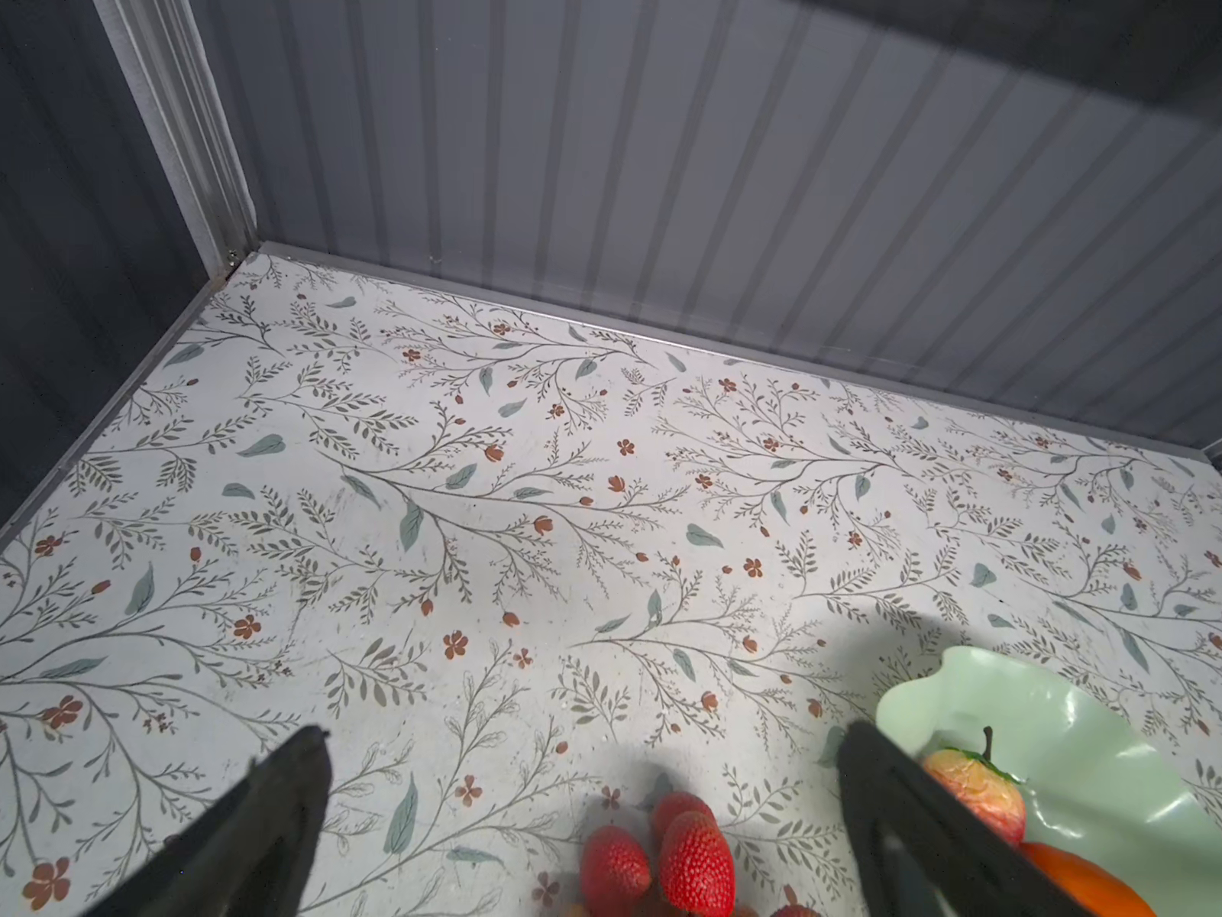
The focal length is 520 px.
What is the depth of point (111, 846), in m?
0.25
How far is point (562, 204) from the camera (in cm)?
50.3
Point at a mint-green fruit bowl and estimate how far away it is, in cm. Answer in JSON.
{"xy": [1109, 804], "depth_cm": 31.9}
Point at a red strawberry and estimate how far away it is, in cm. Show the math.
Position in the image: (696, 864)
Endpoints: (660, 863), (733, 863)
Apparent size = 733 - 660 = 73 px
Actual size ≈ 3.4 cm
Distance from the camera = focal length * actual size / apparent size = 520 * 3.4 / 73 = 24.2 cm
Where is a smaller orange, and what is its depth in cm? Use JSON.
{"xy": [1083, 880], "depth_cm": 26.2}
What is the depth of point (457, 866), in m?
0.27
